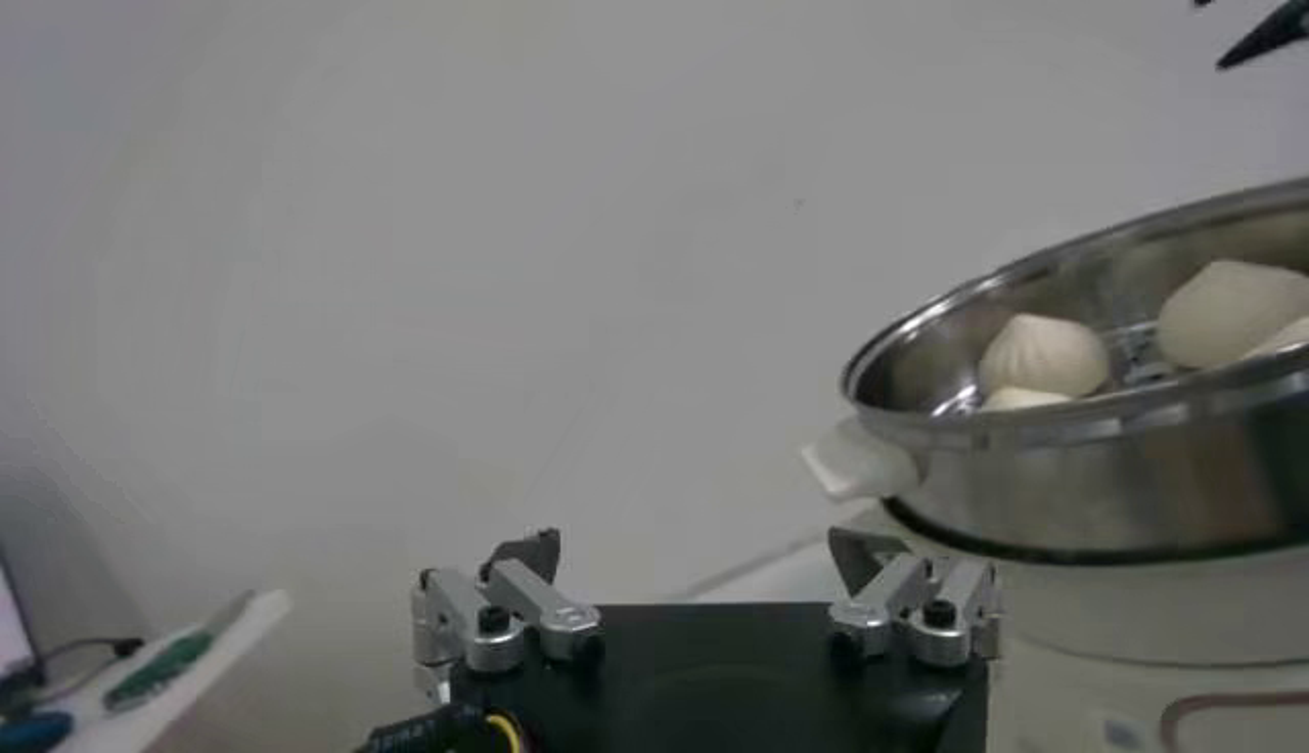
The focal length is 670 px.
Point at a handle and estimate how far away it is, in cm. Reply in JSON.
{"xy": [862, 467], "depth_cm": 34.4}
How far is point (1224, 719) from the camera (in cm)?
27.3
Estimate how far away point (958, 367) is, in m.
0.476
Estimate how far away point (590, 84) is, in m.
0.617
